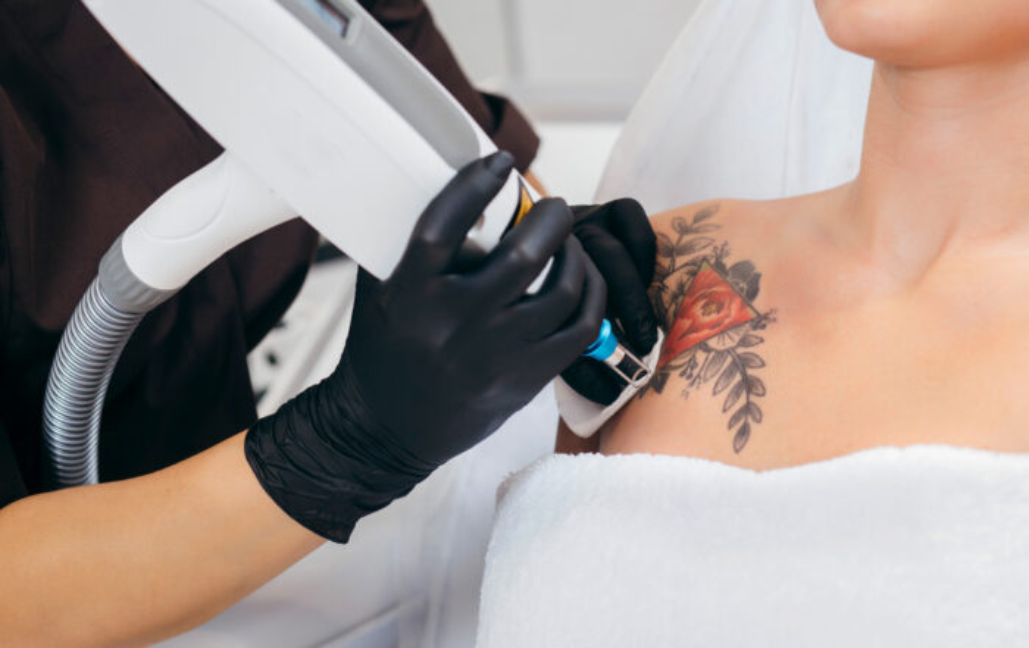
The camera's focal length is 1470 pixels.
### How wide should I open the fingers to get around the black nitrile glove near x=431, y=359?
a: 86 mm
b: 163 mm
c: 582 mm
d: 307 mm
a

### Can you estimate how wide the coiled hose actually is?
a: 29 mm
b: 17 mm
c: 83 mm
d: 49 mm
a

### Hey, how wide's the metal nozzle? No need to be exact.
11 mm

